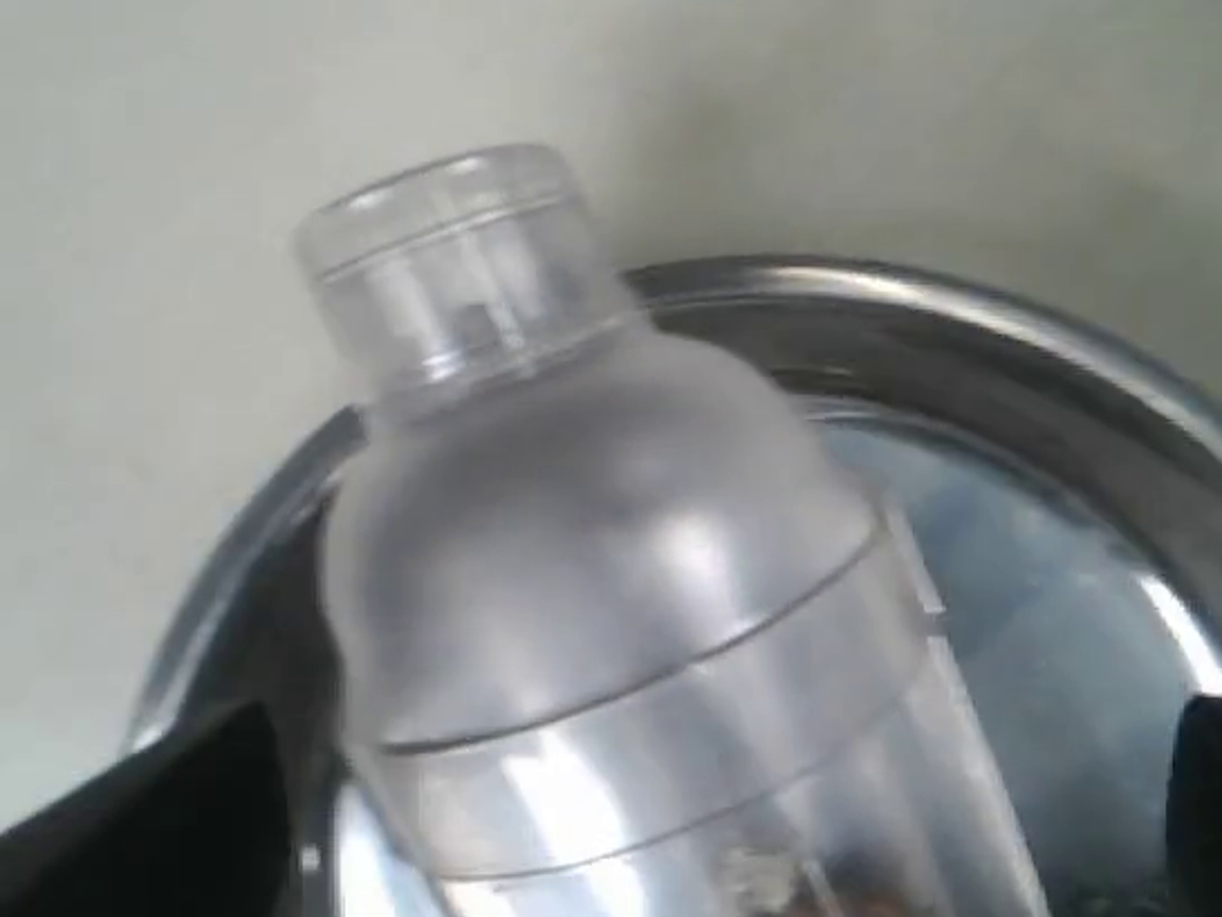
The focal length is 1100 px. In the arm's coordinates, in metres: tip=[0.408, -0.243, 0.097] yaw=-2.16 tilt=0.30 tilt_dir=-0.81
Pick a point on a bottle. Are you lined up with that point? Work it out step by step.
Bottle: at (660, 727)
Going straight down, the gripper lands at: (687, 617)
Error right in the picture: about -0.007 m
Error up in the picture: about 0.003 m
Picture right, in the arm's axes = (cos(yaw), sin(yaw)) = (cos(-2.16), sin(-2.16)) = (-0.556, -0.831)
Picture up, in the arm's axes = (-sin(yaw), cos(yaw)) = (0.831, -0.556)
Move = error right * picture right + error up * picture up = -0.007 * (-0.556, -0.831) + 0.003 * (0.831, -0.556) = (0.006, 0.004) m
Target = tip + move = (0.408, -0.243) + (0.006, 0.004) = (0.414, -0.239) m
Distance to move = sqrt(0.006^2 + 0.004^2) = 0.007 m
Lined up (within 0.02 m)? 0.007 < 0.02, so yes
